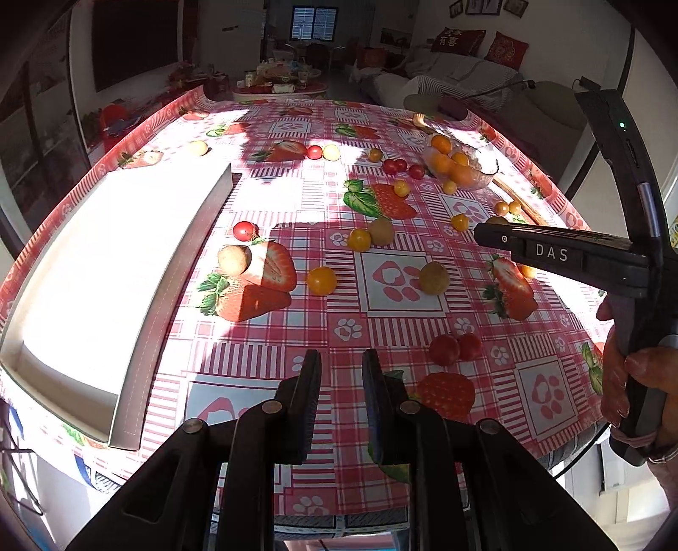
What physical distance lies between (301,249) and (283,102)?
1.827 feet

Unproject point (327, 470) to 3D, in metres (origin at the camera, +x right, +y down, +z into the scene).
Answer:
(-0.008, 0.104, 0.125)

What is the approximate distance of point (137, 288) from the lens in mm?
174

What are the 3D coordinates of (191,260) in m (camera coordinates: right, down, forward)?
(-0.127, -0.025, 0.195)

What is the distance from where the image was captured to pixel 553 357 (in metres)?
0.187

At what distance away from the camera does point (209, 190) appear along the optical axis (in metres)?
0.211

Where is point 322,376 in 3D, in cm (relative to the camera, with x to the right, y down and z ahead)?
(-1.2, 5.6, 16.2)

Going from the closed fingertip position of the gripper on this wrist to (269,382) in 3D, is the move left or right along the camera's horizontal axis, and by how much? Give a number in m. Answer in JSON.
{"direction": "left", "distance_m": 0.046}

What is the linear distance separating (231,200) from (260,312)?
0.154m

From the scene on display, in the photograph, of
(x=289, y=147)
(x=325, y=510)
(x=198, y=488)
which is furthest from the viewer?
(x=289, y=147)

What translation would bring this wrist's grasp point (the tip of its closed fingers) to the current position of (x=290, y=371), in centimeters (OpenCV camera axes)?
(-3.3, 1.8, 3.1)

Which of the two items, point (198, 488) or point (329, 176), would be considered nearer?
point (198, 488)

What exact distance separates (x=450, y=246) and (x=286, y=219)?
17.1cm

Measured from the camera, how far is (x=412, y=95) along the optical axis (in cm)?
117.1

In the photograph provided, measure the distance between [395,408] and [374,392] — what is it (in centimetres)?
1.1

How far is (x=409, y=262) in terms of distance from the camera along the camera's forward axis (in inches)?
9.21

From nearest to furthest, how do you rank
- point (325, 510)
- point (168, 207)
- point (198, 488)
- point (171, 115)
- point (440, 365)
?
point (198, 488), point (325, 510), point (440, 365), point (168, 207), point (171, 115)

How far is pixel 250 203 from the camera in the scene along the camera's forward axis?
259 mm

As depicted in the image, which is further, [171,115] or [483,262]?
[171,115]

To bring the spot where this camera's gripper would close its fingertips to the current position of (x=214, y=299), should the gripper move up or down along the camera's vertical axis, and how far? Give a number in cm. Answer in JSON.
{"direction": "up", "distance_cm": 2.7}

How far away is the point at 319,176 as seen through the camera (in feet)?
1.006

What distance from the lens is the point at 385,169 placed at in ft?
1.072

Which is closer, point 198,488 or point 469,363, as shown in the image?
point 198,488

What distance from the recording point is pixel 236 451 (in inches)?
2.16

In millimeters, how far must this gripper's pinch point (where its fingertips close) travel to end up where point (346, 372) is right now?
40

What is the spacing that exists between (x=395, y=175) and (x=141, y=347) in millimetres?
350

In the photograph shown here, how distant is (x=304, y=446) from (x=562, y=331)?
28.8 centimetres
